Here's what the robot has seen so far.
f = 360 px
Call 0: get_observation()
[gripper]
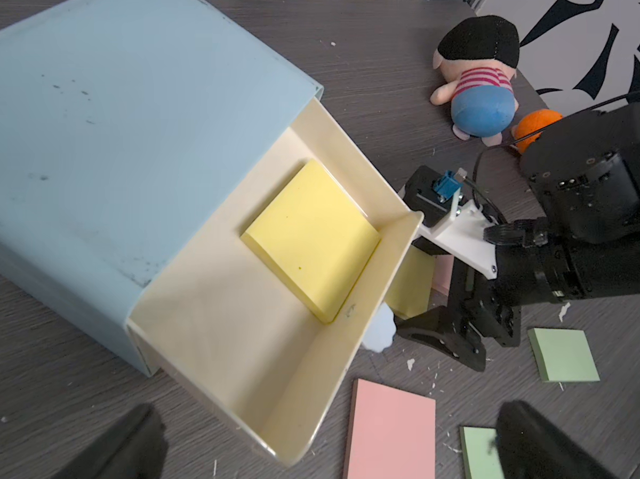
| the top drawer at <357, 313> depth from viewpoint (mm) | 217 |
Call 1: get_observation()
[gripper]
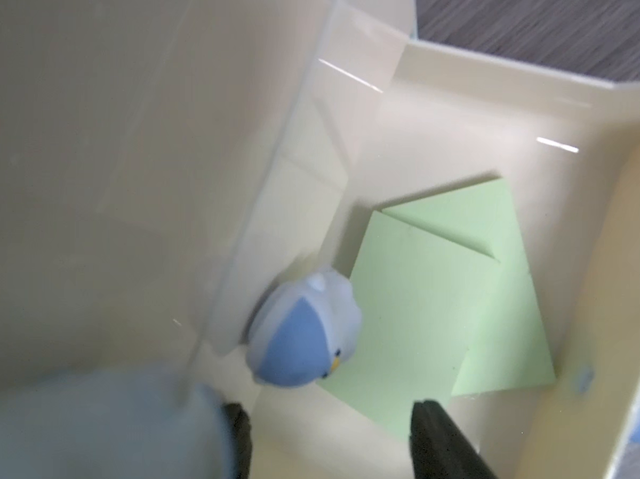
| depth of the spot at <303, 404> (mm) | 174 |
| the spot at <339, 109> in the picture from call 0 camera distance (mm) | 467 |
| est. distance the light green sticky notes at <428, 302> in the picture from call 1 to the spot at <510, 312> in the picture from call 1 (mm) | 36 |
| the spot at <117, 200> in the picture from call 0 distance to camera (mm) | 149 |
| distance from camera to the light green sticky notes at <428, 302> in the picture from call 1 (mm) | 144 |
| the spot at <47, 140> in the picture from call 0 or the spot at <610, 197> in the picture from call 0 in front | spot at <47, 140> in the picture from call 0 |
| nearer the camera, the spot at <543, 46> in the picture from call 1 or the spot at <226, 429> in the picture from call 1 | spot at <226, 429> in the picture from call 1 |
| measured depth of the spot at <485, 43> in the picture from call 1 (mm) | 152 |
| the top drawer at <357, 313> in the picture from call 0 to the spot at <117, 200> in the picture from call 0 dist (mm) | 138 |
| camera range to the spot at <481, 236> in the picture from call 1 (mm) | 150 |
